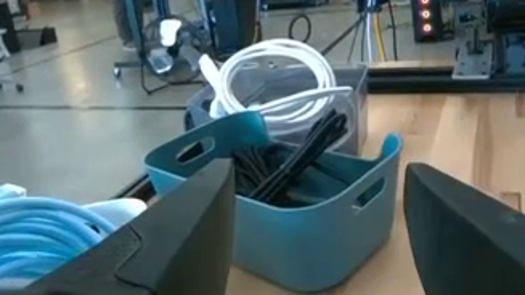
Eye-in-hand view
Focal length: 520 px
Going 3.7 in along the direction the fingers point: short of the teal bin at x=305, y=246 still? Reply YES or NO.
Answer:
YES
